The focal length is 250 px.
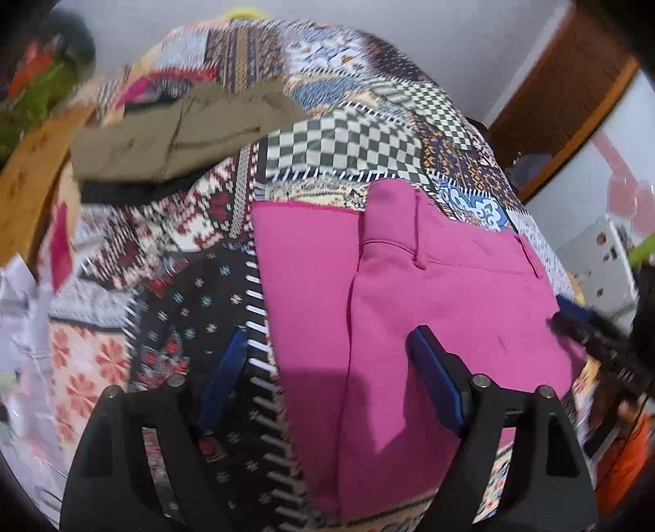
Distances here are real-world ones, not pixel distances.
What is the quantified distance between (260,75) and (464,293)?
1.781 ft

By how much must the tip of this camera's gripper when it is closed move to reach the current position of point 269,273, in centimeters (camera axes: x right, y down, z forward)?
(-3.2, -3.0, 0.3)

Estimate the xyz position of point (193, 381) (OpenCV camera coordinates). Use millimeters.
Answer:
(-45, 39, 68)

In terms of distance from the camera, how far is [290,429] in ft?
0.324

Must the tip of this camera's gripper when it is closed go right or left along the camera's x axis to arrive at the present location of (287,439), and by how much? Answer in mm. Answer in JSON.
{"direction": "left", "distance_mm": 19}

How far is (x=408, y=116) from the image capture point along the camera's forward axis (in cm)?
32.1

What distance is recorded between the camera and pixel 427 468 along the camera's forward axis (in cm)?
7.4

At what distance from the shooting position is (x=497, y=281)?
148mm

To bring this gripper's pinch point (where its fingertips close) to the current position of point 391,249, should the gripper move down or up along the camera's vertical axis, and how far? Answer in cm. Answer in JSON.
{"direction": "up", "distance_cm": 4.2}

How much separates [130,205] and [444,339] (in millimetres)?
329

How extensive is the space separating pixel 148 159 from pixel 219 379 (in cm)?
29.2

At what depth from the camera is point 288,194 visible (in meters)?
0.204

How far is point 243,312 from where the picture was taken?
13.2cm

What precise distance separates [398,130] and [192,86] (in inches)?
15.74

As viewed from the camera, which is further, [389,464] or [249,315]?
[249,315]

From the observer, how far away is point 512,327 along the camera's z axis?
12.7 centimetres

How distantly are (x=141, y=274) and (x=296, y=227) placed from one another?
0.562ft

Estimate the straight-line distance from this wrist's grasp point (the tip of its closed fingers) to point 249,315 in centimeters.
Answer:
4.3

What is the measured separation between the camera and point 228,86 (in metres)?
0.383

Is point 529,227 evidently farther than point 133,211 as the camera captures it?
Yes

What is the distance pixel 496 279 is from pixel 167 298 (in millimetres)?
231

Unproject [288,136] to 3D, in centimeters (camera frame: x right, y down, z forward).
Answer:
(-4.3, -13.5, 24.1)

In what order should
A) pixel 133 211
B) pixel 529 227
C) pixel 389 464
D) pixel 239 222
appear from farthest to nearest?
pixel 529 227
pixel 133 211
pixel 239 222
pixel 389 464

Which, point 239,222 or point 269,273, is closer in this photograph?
point 269,273

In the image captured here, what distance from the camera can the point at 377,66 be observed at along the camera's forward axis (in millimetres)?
450

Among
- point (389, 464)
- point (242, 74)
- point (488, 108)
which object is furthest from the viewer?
point (488, 108)

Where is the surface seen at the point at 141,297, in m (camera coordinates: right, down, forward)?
(-0.152, 0.027, 0.161)
